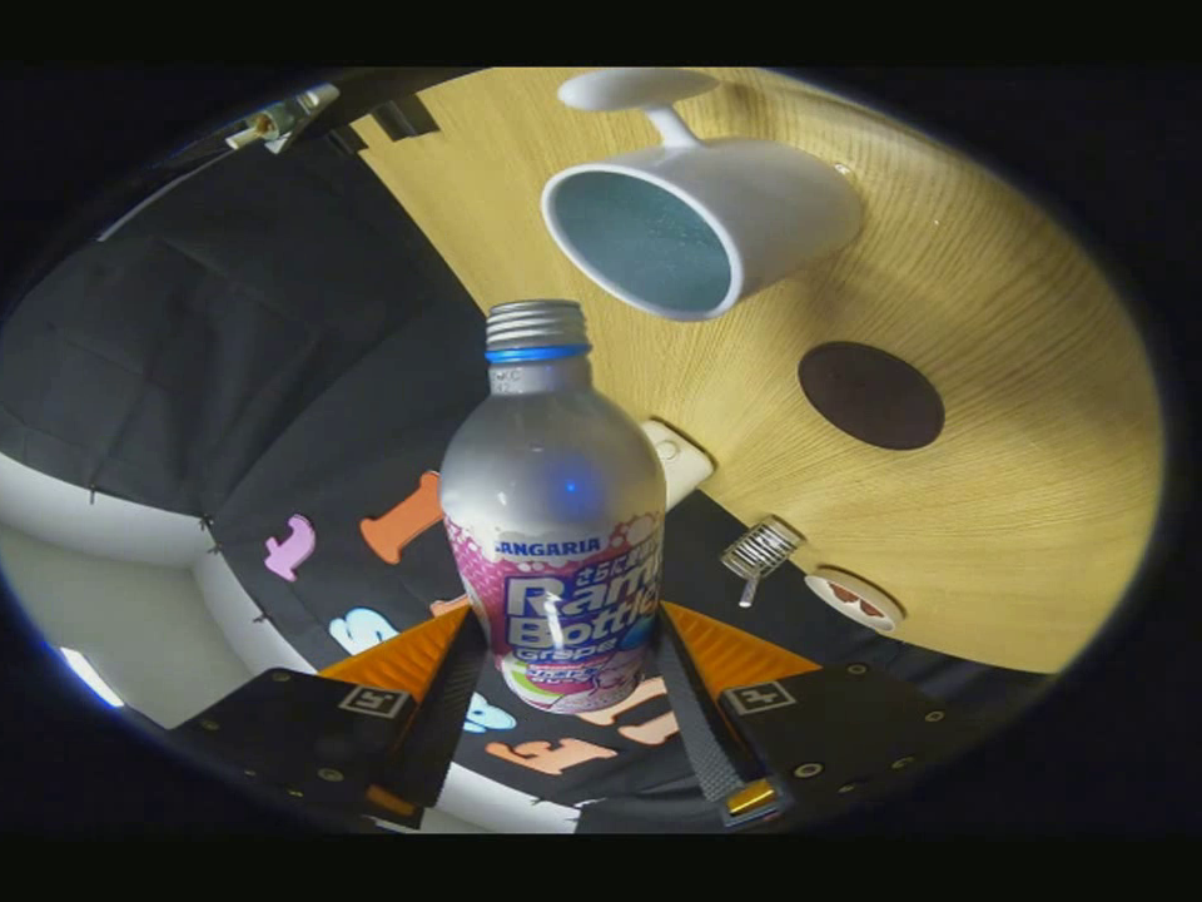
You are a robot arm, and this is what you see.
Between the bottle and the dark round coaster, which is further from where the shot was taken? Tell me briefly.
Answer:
Farther: the dark round coaster
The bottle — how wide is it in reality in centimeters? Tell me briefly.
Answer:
The bottle: about 5.5 cm.
